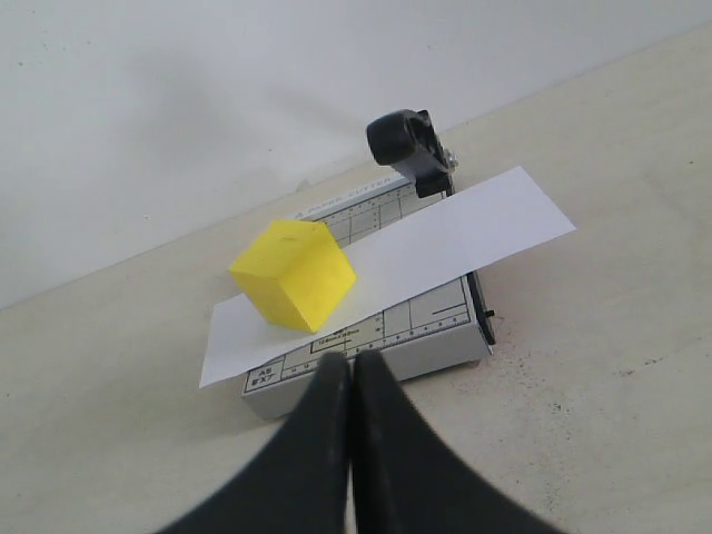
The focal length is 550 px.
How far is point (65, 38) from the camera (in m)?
0.623
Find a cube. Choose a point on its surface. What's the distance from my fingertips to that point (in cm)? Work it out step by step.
Where the fingertips would meet: pixel (351, 388), depth ≈ 12.0 cm
Cube: pixel (295, 275), depth ≈ 39.3 cm
Ahead = object depth - fingertip depth = 39.3 - 12.0 = 27.3 cm
Right of the fingertips ≈ -4.2 cm
Down from the fingertips ≈ -0.8 cm
Distance = √(ahead² + right² + down²) = √(27.3² + (-4.2)² + (-0.8)²) = 27.6 cm
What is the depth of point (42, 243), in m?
0.800
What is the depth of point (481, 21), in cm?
59.8
